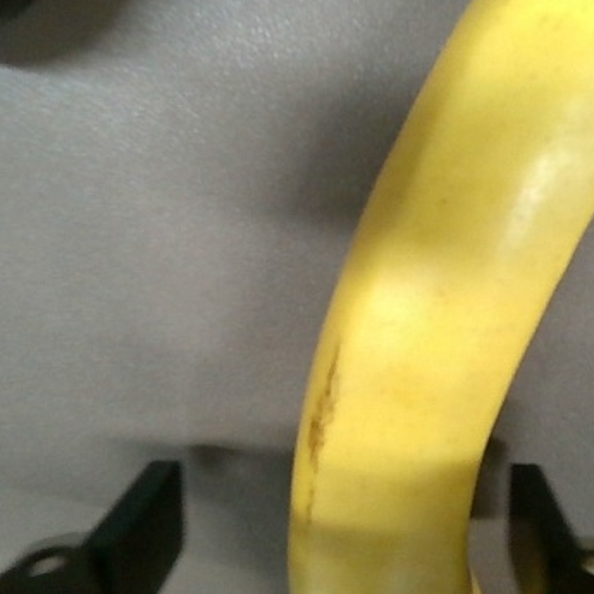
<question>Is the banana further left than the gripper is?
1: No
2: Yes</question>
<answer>1</answer>
